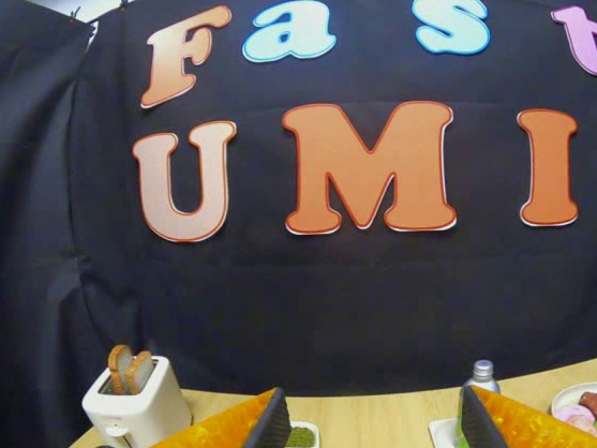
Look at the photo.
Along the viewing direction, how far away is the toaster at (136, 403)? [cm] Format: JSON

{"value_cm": 40.6}

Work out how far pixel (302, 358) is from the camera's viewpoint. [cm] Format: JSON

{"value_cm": 77.7}

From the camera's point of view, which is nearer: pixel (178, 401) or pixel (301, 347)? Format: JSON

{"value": "pixel (178, 401)"}

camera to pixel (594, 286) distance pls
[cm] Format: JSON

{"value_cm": 62.2}

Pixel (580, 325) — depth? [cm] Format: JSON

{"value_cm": 64.2}

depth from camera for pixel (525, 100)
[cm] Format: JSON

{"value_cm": 62.8}

